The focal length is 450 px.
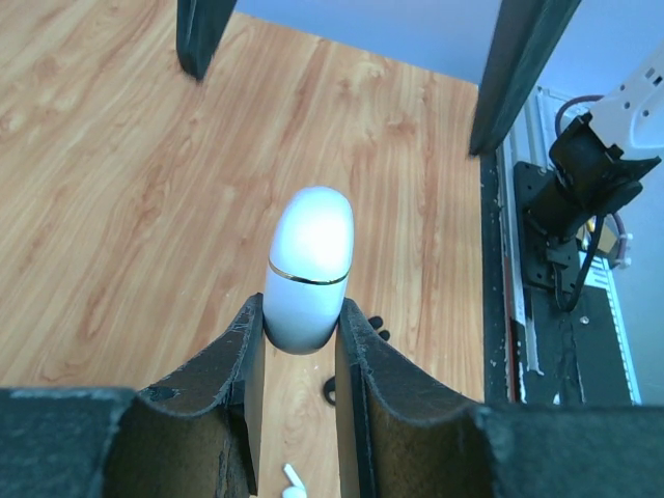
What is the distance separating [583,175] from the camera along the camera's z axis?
470 mm

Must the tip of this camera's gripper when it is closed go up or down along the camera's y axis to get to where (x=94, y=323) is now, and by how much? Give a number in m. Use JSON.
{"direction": "down", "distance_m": 0.045}

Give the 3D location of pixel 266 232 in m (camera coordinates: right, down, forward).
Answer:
(-0.070, -0.017, 0.471)

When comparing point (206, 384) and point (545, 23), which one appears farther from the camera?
point (545, 23)

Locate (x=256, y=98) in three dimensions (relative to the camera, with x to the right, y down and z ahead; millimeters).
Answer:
(-100, -199, 587)

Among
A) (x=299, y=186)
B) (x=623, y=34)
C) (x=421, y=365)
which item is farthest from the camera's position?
(x=623, y=34)

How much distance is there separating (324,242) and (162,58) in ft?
1.917

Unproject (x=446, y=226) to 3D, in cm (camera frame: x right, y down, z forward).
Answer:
(13.4, -2.6, 53.8)

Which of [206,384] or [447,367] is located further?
[447,367]

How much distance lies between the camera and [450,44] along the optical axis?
725mm

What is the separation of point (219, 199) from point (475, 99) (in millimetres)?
444

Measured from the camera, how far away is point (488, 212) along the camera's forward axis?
0.572 m

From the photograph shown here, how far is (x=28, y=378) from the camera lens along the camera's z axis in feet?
1.112

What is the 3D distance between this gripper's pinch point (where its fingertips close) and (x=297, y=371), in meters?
0.264

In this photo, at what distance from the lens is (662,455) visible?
32mm

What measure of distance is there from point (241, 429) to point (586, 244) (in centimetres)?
58.9

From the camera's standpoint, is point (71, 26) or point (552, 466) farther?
point (71, 26)

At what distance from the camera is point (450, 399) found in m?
0.075

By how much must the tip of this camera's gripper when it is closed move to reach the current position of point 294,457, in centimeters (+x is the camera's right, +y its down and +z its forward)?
(-2.1, 14.8, 20.7)

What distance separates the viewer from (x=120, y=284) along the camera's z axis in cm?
40.0

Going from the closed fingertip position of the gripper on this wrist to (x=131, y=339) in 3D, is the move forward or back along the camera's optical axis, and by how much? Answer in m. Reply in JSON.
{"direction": "forward", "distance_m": 0.227}

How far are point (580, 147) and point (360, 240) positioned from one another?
9.57 inches

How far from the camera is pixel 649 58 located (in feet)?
1.339

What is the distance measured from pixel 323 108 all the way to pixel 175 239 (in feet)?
0.931

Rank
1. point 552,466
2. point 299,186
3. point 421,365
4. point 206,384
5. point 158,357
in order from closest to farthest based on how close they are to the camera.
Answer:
point 552,466 → point 206,384 → point 158,357 → point 421,365 → point 299,186

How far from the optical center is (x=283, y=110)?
1.922 feet

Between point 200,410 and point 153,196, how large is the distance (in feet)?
1.460
